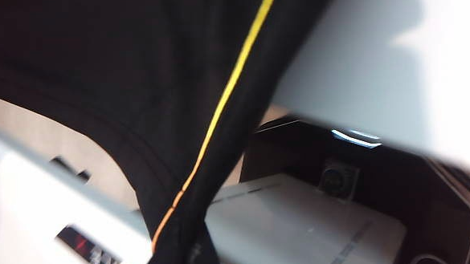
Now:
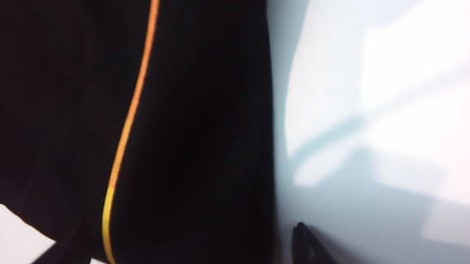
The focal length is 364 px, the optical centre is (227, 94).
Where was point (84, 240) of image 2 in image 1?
on the gripper
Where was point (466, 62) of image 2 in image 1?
out of view
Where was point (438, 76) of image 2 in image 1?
out of view
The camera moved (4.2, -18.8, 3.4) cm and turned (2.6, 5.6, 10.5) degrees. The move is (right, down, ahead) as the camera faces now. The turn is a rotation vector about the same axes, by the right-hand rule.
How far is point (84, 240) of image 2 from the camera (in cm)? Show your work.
Same point in image 1: it moves with the camera, so can't triangulate
Estimated depth ~ 9.5 cm
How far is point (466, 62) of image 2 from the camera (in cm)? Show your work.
Same point in image 1: out of view, so can't triangulate
Estimated depth ~ 8.6 cm
